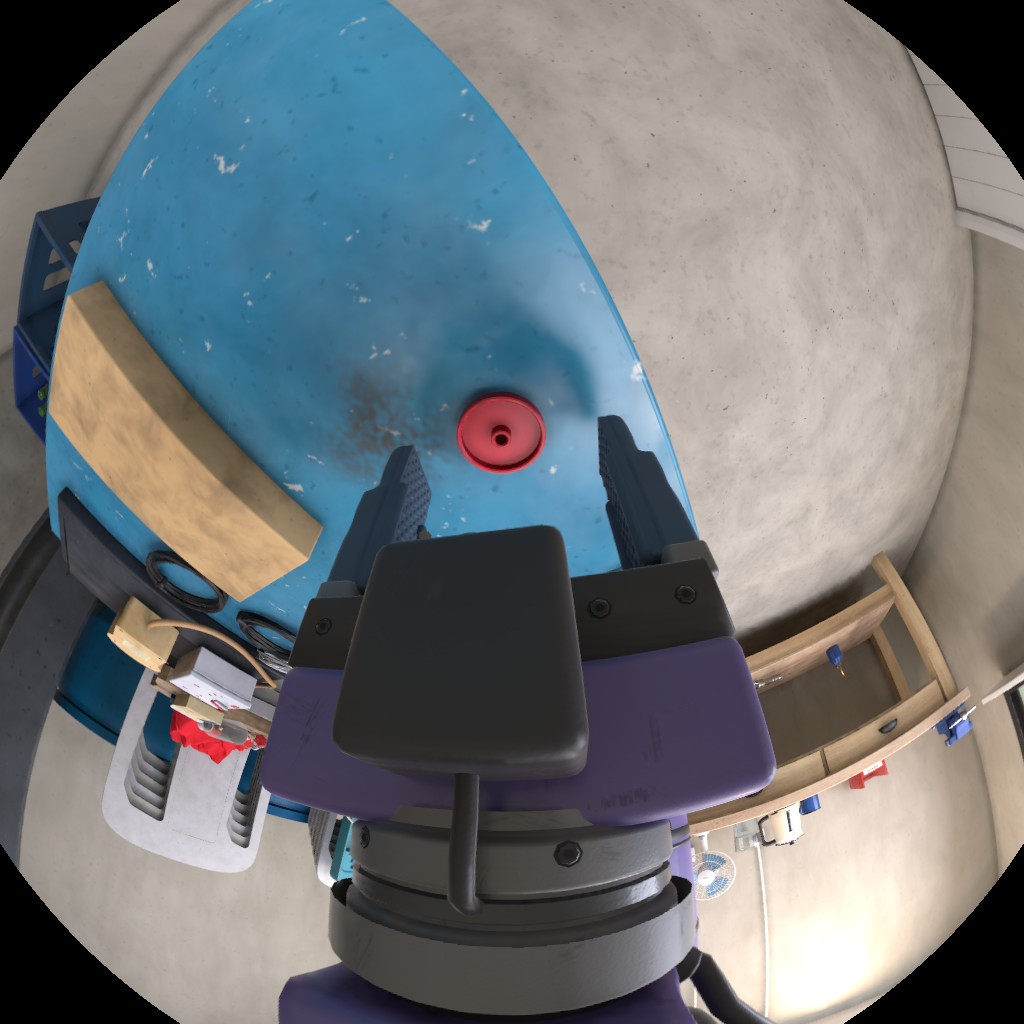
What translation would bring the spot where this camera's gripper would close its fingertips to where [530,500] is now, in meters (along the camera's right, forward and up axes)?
(0.012, 0.047, -0.017)

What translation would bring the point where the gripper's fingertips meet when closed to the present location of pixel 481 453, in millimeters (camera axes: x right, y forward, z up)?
(-14, 24, 5)

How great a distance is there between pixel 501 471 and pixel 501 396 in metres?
0.040

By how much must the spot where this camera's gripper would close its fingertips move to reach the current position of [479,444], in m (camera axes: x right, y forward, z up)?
(-0.015, 0.020, 0.009)

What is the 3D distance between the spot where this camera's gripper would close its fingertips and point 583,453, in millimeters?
46

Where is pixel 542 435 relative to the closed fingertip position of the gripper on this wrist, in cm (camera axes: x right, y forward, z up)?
(1.5, 1.2, 1.2)

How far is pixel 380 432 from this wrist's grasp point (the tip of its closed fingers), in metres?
0.068

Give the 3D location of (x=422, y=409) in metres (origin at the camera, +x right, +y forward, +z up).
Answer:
(-0.042, 0.165, 0.048)

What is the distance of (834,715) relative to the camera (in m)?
1.222

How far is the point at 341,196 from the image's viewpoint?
0.315ft

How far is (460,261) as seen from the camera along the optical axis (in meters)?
0.120

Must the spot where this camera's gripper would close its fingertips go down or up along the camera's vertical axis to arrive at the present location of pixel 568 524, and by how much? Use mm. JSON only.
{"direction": "down", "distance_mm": 31}

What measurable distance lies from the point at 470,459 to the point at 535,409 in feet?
0.132

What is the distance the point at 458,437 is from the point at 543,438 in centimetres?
4.0

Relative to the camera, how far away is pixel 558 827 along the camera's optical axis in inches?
1.50

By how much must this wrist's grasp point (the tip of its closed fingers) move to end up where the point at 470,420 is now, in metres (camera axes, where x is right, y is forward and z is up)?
(-0.018, 0.011, 0.019)

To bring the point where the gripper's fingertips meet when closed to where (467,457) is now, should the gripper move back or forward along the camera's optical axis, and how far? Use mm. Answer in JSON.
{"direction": "forward", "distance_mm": 19}

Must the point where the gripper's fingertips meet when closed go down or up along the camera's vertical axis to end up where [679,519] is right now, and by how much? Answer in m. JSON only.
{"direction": "down", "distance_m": 0.026}

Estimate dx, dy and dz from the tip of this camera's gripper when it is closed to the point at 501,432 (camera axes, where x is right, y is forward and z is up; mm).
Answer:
(-3, 8, 12)

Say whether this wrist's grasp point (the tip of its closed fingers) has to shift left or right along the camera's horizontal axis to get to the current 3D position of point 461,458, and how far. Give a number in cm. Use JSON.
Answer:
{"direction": "left", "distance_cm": 2.4}
